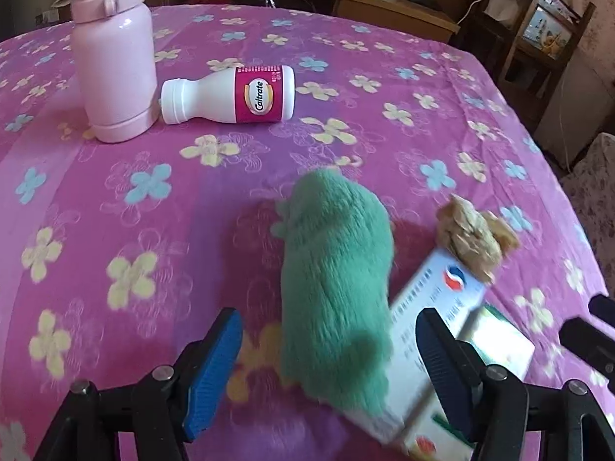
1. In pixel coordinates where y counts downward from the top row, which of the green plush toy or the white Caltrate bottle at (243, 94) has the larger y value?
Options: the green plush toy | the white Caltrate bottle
the green plush toy
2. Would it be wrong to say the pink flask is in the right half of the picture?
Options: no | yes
yes
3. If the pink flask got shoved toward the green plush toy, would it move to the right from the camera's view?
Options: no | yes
yes
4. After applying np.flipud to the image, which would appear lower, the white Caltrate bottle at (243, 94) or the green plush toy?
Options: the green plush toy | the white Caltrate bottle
the white Caltrate bottle
